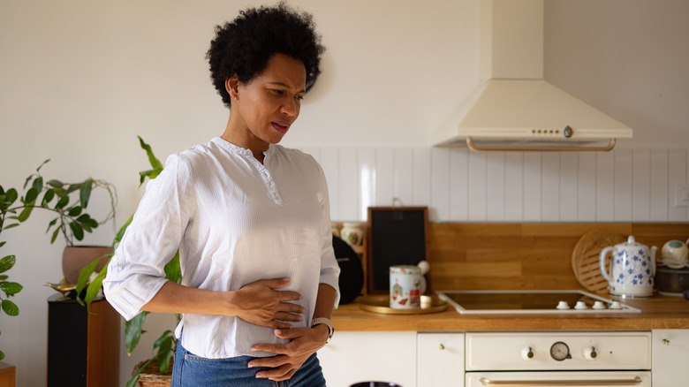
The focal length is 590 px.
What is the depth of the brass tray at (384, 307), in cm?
209.0
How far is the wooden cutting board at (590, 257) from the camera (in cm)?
244.1
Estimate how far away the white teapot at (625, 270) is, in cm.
224.8
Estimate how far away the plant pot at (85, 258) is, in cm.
215.2
